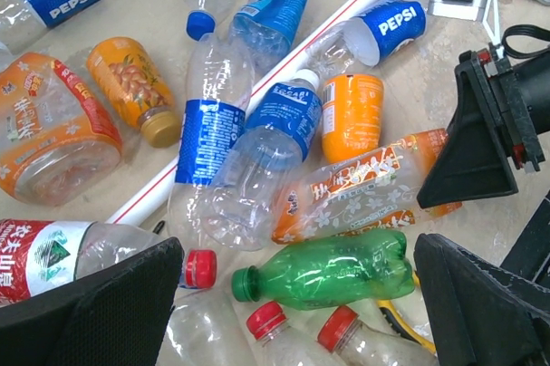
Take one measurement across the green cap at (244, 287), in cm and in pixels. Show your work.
Real size ≈ 2.9 cm
Edges: (243, 268), (246, 300)
Size in pixels = √((246 − 243)² + (300 − 268)²) = 32 px
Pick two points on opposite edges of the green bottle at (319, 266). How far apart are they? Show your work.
Real size ≈ 5.7 cm
Edges: (316, 240), (326, 307)
Size in pixels = √((326 − 316)² + (307 − 240)²) = 68 px
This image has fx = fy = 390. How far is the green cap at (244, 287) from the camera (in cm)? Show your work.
Distance = focal length × real size ÷ size in pixels = 390 × 2.9 ÷ 32 = 35.3 cm
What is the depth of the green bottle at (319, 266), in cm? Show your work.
Distance = focal length × real size ÷ size in pixels = 390 × 5.7 ÷ 68 = 32.7 cm
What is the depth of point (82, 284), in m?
0.093
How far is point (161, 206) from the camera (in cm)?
39.8
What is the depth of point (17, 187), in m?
0.347
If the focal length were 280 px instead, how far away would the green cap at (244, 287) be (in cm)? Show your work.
Distance = focal length × real size ÷ size in pixels = 280 × 2.9 ÷ 32 = 25.4 cm
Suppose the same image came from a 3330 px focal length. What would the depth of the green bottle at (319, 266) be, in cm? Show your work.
Distance = focal length × real size ÷ size in pixels = 3330 × 5.7 ÷ 68 = 279.1 cm
